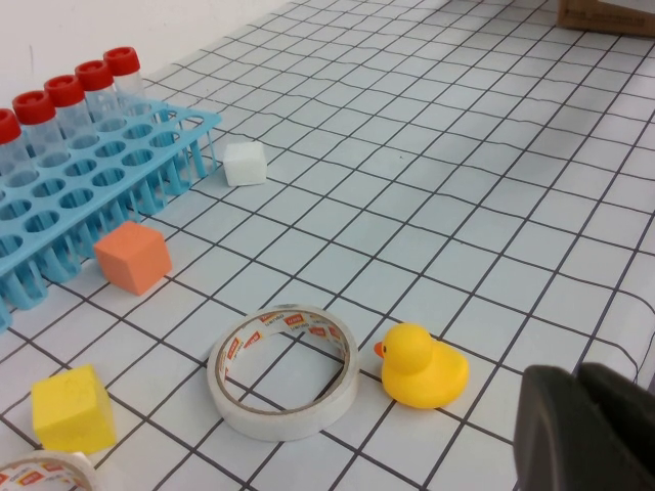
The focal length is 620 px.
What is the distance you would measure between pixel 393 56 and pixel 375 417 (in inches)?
22.07

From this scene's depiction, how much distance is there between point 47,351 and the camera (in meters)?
0.427

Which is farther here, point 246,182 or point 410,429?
point 246,182

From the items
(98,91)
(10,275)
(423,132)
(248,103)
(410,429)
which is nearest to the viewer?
(410,429)

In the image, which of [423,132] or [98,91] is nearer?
[98,91]

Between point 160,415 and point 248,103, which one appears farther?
point 248,103

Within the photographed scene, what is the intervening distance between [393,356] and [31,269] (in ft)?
0.889

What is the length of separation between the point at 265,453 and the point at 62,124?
0.339 meters

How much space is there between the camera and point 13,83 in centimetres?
67.4

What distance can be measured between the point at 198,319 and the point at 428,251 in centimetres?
18.0

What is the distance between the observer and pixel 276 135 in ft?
2.148

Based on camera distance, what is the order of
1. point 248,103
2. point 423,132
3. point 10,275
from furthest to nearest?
point 248,103, point 423,132, point 10,275

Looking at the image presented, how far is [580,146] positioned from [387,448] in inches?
14.65

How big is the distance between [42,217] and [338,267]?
0.730 ft

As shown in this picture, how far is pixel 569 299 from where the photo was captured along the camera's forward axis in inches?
16.68

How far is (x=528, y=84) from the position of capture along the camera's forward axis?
2.284 feet

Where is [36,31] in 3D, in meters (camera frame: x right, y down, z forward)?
(-0.317, -0.238, 0.678)

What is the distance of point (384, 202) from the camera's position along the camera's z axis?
53.8cm

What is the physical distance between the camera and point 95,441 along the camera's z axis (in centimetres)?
35.8

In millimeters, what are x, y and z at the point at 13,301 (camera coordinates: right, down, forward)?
(-229, 36, 454)

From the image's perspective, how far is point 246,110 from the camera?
711 mm

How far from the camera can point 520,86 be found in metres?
0.693

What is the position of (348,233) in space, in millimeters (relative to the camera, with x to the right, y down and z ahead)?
(15, -14, 506)
